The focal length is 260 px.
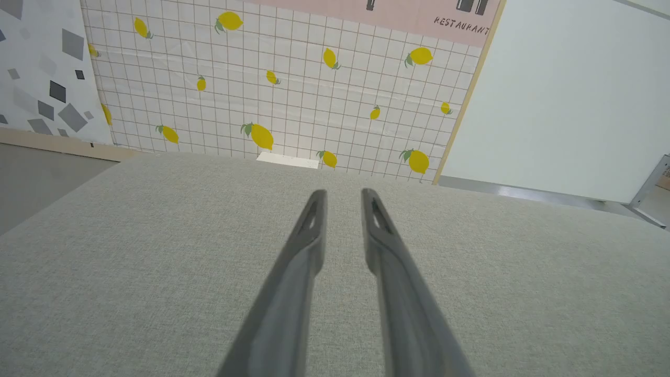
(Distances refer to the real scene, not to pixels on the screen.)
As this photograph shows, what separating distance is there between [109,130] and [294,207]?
1.05 metres

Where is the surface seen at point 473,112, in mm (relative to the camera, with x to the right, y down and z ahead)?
(590, -283, 1068)

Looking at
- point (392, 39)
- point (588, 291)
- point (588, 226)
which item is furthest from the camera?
point (392, 39)

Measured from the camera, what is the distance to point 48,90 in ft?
2.89

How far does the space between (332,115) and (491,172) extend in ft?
2.73

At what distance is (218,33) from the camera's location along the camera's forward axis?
0.79 m

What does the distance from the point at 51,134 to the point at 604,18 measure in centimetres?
218.1

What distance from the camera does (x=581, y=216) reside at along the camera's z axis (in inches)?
17.74

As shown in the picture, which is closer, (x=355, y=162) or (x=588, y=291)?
(x=588, y=291)

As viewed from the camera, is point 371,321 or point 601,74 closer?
point 371,321

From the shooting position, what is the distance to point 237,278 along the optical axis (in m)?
0.23

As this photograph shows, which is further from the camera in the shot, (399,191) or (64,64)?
(64,64)

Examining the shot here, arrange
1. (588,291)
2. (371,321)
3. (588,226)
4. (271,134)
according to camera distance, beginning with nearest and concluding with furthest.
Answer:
(371,321), (588,291), (588,226), (271,134)

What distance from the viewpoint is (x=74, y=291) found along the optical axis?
196 mm

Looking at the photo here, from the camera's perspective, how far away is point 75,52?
31.96 inches

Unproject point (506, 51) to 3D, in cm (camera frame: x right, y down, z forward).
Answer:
(66.0, -48.7, 95.2)

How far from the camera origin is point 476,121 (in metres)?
1.09

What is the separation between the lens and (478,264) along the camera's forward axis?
0.949 ft

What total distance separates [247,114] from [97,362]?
855 mm

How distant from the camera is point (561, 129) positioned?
1.09 metres

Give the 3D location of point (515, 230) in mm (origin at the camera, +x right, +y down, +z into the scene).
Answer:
(266, 74, 366)

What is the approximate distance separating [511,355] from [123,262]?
0.34 metres

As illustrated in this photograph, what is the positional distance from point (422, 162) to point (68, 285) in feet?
3.22
